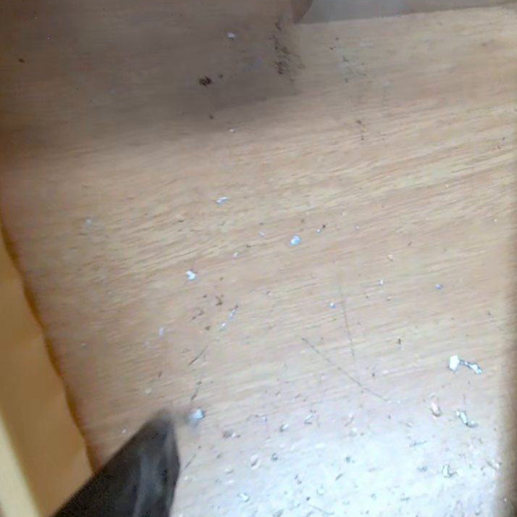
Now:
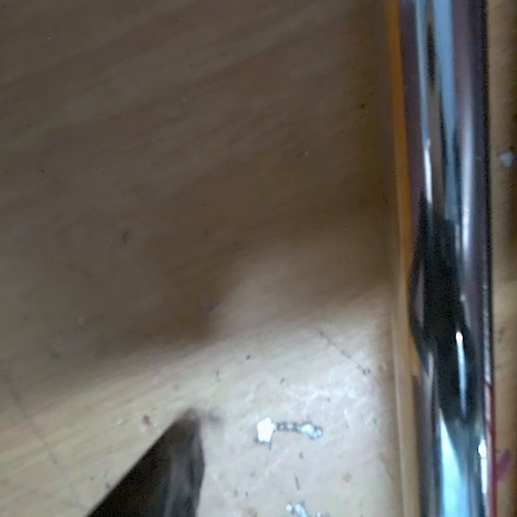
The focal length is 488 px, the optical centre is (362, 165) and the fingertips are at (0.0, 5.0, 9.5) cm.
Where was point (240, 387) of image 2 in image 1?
[445, 334]
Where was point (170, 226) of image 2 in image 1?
[429, 243]
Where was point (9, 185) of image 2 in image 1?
[368, 210]
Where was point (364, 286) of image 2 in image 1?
[513, 292]
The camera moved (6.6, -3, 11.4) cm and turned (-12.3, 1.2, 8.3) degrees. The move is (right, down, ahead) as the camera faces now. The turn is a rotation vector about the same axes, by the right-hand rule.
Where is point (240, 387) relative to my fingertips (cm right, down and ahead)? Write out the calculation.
Match in image 1: (445, 334)
Lens distortion: small
Corrected for the turn = (445, 334) rotated by (12.3, -1.2, -8.3) degrees = (446, 211)
Parallax in x = 446 - 240 = 206 px
Pixels from centre = 446 - 362 = 84 px
Depth = (focal length * move right - pixels from centre * move ahead) / parallax = (488 * 6.6 - 84 * 11.4) / 206 = (3220.8 - 957.6) / 206 = 2263.2 / 206 = 11.0 cm
Right of the camera ~ -2.8 cm
Down from the camera ~ 4.7 cm
Offset = (right, down, depth) - fingertips = (-2.8, 4.7, 11.0) - (0.0, 5.0, 9.5) = (-2.8, -0.3, 1.5) cm
If I closed now, would that point be between the fingertips? maybe
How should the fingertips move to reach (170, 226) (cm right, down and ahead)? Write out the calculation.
Match in image 1: (429, 243)
Lens distortion: small
Corrected for the turn = (429, 243) rotated by (12.3, -1.2, -8.3) degrees = (421, 128)
Parallax in x = 421 - 170 = 251 px
Pixels from centre = 421 - 362 = 59 px
Depth = (focal length * move right - pixels from centre * move ahead) / parallax = (488 * 6.6 - 59 * 11.4) / 251 = (3220.8 - 672.6) / 251 = 2548.2 / 251 = 10.2 cm
Right of the camera = (x - centre x) * depth / focal length = (170 - 362) * 10.2 / 488 = -4.0 cm
Down from the camera = (y - centre y) * depth / focal length = (226 - 165) * 10.2 / 488 = 1.3 cm
Offset = (right, down, depth) - fingertips = (-4.0, 1.3, 10.2) - (0.0, 5.0, 9.5) = (-4.0, -3.7, 0.7) cm
If I closed now, would that point be between the fingertips? no
